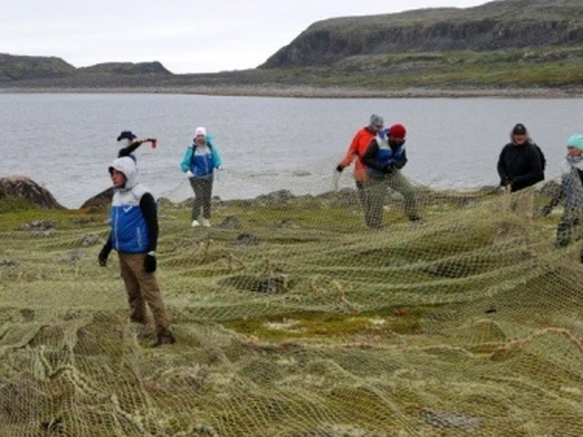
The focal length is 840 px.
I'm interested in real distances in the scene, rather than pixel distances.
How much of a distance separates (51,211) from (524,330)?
1387 centimetres

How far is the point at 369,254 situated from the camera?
9974mm

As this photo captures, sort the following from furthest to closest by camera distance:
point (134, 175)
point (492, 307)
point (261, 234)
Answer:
1. point (261, 234)
2. point (492, 307)
3. point (134, 175)

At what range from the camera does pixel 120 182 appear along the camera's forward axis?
726cm

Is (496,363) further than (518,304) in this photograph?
No

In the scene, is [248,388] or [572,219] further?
[572,219]

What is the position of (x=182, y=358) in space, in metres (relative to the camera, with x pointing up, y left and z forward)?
(-1.15, 0.90, 6.80)

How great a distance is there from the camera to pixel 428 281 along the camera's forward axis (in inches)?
374

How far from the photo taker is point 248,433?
17.8 feet

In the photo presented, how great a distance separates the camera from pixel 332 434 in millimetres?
5380

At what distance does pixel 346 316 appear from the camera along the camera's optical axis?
8882 mm

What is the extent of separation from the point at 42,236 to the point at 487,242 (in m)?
6.47

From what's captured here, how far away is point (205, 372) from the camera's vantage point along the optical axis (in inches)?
252

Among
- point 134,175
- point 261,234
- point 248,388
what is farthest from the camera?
point 261,234

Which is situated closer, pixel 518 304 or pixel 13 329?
pixel 13 329

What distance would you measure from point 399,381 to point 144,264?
236 centimetres

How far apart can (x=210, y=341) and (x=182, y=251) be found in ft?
12.0

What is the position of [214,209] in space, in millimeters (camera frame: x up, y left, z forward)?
(178, 1614, 17491)

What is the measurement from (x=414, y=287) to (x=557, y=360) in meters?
2.42

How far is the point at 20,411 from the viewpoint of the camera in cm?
570

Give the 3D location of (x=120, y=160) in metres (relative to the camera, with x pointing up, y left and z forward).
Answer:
(0.51, 1.49, 7.21)

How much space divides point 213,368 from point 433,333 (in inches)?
101

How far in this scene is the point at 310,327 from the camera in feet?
27.8
